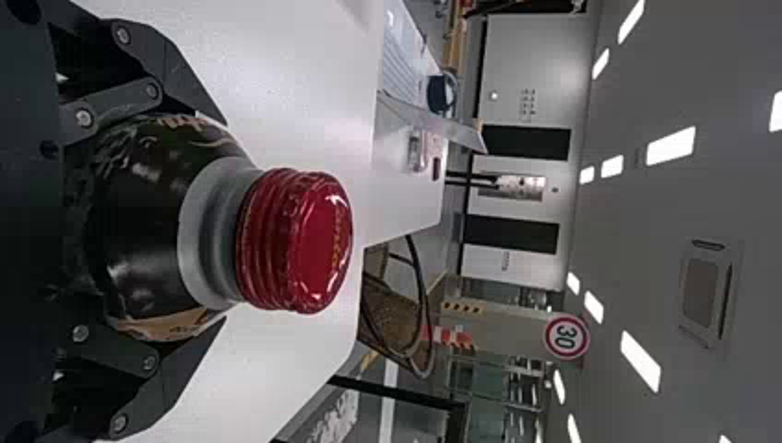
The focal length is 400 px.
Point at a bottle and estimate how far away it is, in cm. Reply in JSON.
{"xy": [211, 235], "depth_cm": 10.1}
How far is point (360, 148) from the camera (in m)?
0.50
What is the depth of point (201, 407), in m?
0.27
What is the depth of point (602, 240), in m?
6.40
